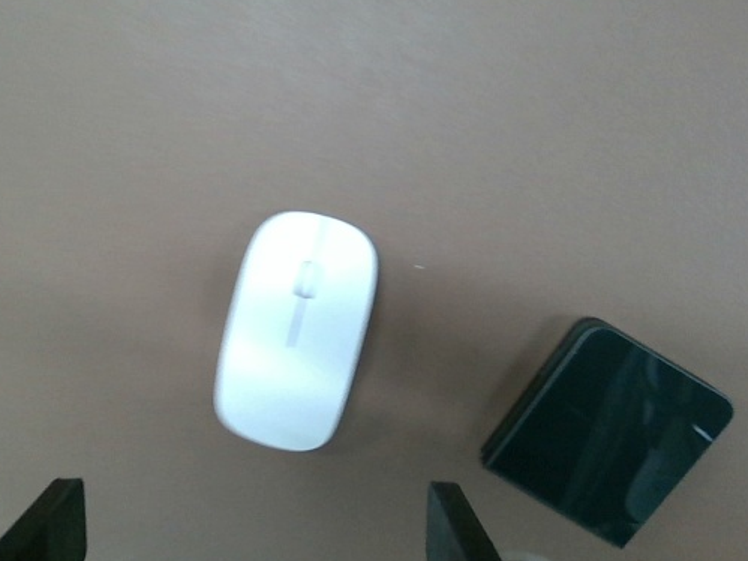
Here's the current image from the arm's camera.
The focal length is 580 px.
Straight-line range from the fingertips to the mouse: eleven centimetres.
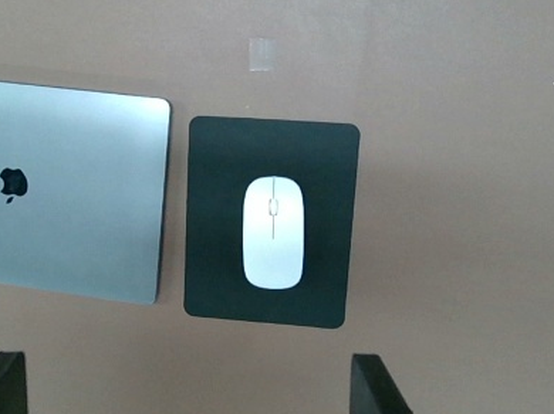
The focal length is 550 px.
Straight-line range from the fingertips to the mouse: thirty-seven centimetres.
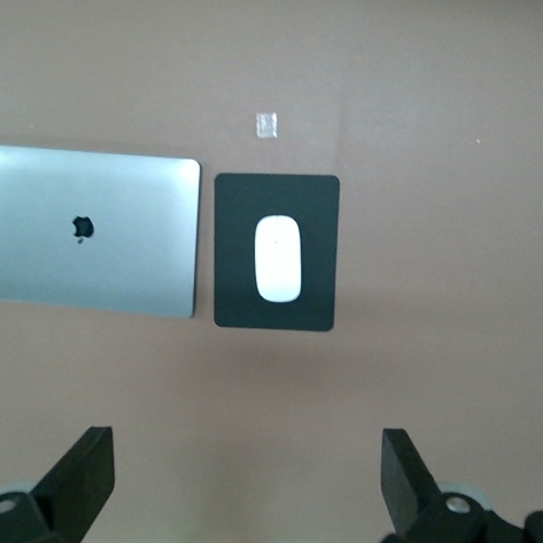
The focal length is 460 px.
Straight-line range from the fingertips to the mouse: forty-four centimetres.
